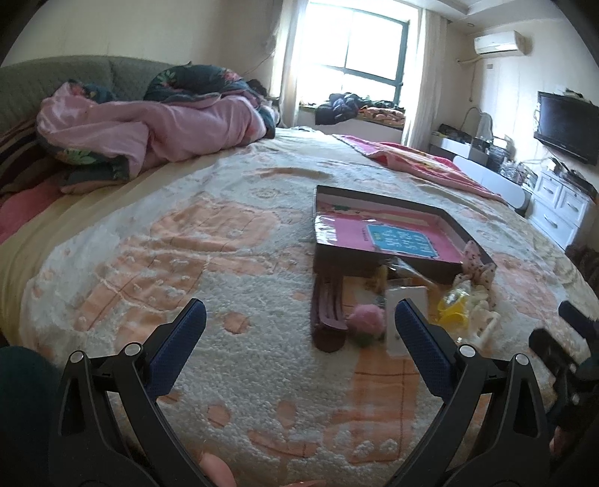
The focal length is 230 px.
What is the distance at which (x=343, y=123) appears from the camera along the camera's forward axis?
8.556 feet

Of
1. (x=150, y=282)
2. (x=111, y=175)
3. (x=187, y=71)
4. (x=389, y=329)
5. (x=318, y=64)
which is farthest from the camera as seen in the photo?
(x=318, y=64)

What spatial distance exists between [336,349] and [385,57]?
392.7 centimetres

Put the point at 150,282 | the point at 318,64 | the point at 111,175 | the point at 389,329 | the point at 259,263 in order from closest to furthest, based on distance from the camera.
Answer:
the point at 389,329 → the point at 150,282 → the point at 259,263 → the point at 111,175 → the point at 318,64

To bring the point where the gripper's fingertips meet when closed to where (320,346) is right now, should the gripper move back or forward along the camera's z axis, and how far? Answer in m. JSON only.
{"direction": "forward", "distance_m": 0.049}

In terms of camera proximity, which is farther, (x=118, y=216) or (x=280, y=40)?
(x=280, y=40)

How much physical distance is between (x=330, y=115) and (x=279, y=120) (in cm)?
68.6

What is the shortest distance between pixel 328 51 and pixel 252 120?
2820mm

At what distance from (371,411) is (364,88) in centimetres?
367.8

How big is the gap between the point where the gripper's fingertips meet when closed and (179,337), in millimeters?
72

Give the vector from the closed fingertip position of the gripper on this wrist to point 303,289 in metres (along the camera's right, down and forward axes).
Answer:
(0.006, 0.020, 0.117)

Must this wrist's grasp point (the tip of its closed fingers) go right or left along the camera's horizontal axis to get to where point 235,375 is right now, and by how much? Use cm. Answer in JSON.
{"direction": "left", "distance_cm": 4.8}

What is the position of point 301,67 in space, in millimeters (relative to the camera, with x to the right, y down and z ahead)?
(29, -2051, 2205)

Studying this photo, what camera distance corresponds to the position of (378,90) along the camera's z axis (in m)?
2.81

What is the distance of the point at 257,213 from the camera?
1.348 feet

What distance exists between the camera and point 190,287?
226 mm

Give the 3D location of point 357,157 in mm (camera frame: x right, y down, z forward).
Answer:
(267, -369, 978)

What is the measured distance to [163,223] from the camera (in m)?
0.33

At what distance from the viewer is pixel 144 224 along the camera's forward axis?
31.9 cm

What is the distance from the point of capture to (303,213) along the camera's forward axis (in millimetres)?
428

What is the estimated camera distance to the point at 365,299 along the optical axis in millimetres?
244

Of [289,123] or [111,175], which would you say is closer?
[111,175]

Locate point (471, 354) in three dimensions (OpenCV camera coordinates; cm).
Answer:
(5.9, 4.0, 5.5)

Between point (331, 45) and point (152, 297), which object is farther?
point (331, 45)

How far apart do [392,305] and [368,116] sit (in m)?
2.98

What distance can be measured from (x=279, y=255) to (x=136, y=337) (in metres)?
0.20

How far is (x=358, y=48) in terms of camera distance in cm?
249.6
